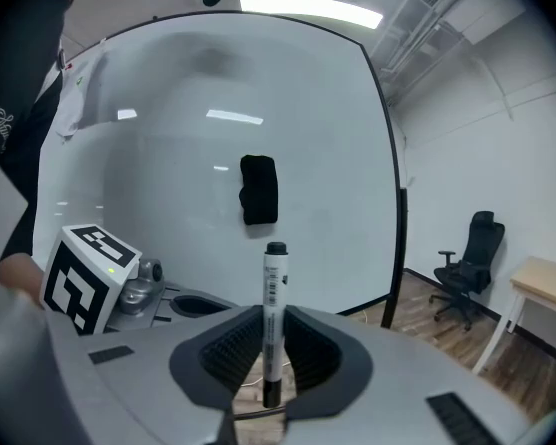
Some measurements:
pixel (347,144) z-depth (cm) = 30.9
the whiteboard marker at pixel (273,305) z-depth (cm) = 9.7
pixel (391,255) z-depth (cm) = 36.6
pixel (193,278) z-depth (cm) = 24.0
